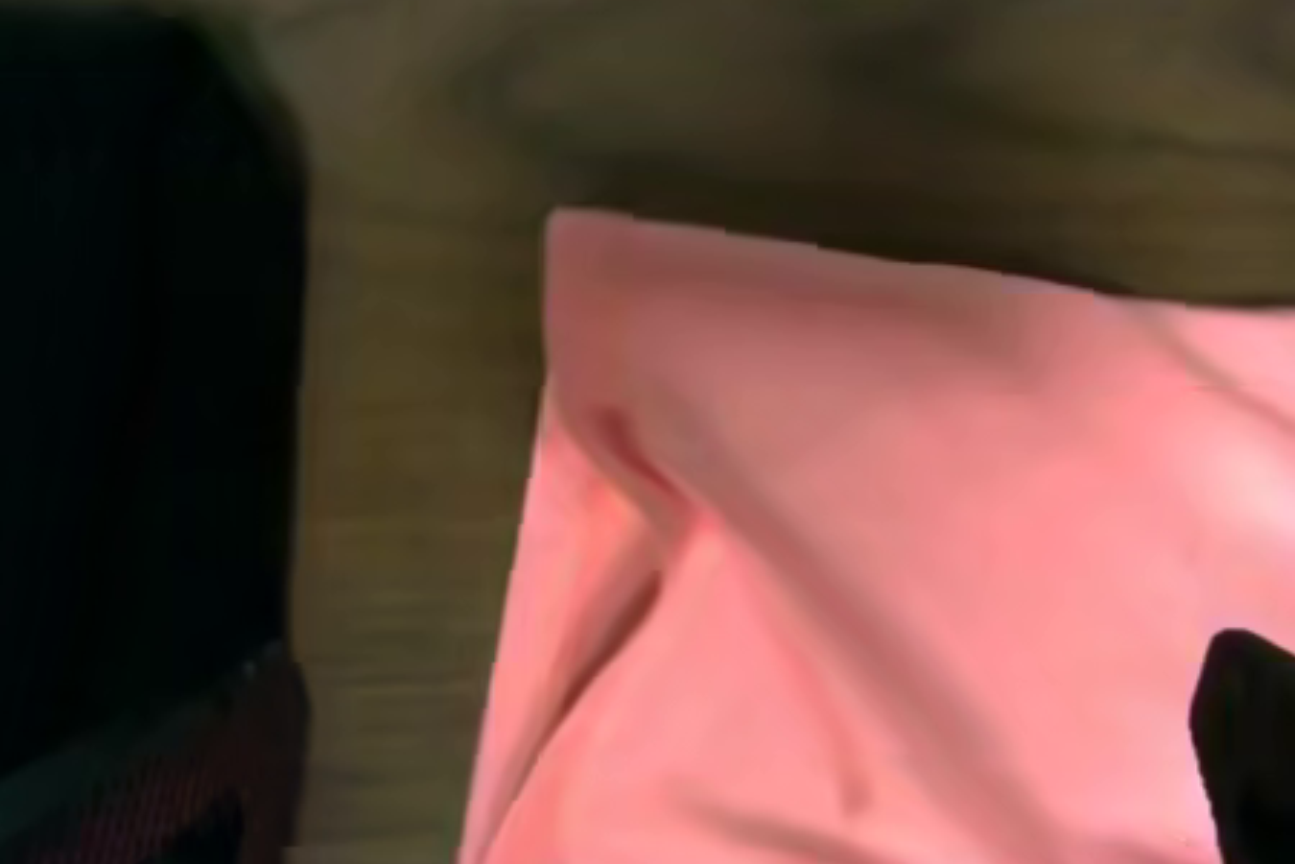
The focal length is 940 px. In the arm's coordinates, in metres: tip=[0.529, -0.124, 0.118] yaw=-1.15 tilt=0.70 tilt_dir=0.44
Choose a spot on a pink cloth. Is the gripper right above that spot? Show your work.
Pink cloth: at (928, 491)
Going straight down, the gripper lands at: (737, 630)
Error right in the image ≈ 0.044 m
Error up in the image ≈ 0.032 m
Image right, in the arm's axes = (cos(yaw), sin(yaw)) = (cos(-1.15), sin(-1.15)) = (0.408, -0.913)
Image up, in the arm's axes = (-sin(yaw), cos(yaw)) = (0.913, 0.408)
Move = error right × image right + error up × image up = 0.044 × (0.408, -0.913) + 0.032 × (0.913, 0.408) = (0.047, -0.027) m
Goal = tip + move = (0.529, -0.124) + (0.047, -0.027) = (0.576, -0.151) m
Distance to move = √(0.047² + (-0.027)²) = 0.054 m
Lined up (within 0.02 m)? 0.054 ≥ 0.02, so no
